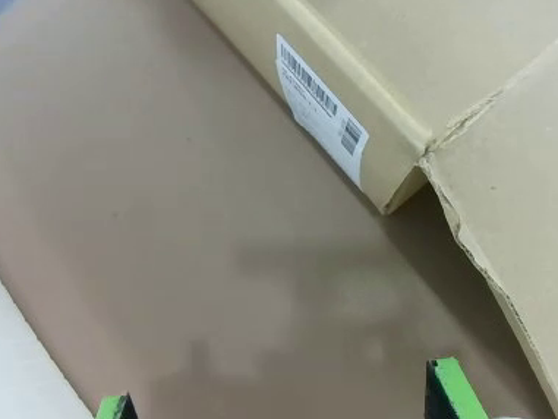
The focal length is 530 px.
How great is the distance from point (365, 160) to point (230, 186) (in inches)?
3.66

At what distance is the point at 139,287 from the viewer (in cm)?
27.3

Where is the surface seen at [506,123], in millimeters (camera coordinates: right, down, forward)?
(65, -25, 143)

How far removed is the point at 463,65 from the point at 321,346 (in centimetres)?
16.8

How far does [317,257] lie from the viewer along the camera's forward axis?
0.873ft

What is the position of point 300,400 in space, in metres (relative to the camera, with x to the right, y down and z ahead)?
(0.011, 0.096, 0.256)

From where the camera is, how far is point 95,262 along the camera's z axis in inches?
10.91

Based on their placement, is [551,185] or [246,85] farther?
[246,85]

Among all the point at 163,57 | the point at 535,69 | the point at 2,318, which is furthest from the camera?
the point at 163,57

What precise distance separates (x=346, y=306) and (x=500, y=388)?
9.2 cm

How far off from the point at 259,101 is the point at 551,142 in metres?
0.168

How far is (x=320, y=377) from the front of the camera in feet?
0.843

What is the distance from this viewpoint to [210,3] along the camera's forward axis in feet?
0.829

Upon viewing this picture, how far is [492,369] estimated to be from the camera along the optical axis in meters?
0.249

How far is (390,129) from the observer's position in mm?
154

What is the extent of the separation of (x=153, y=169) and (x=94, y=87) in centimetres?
6.5

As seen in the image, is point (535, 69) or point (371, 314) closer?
point (535, 69)

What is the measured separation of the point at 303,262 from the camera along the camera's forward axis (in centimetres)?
26.6

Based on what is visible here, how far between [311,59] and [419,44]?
0.423 feet

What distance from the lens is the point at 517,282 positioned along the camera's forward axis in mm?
158

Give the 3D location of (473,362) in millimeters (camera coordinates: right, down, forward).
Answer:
(99, 77, 250)

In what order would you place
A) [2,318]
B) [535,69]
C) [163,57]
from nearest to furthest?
[535,69]
[2,318]
[163,57]

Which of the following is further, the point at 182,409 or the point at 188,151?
the point at 188,151
